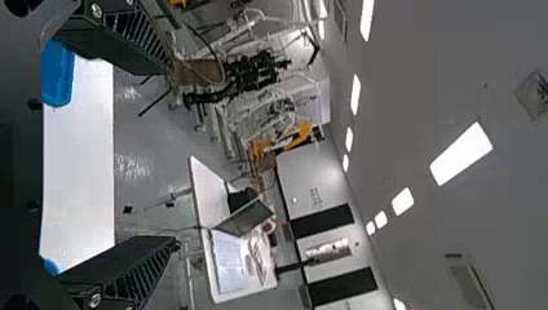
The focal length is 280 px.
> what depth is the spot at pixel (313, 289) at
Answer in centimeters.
858.4
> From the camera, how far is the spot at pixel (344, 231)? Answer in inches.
338.7
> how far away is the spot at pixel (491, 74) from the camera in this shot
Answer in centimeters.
214.8
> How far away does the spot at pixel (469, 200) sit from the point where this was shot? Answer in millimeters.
2989
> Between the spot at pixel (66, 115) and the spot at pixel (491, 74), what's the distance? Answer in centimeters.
267.0
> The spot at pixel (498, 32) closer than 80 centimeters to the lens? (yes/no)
no
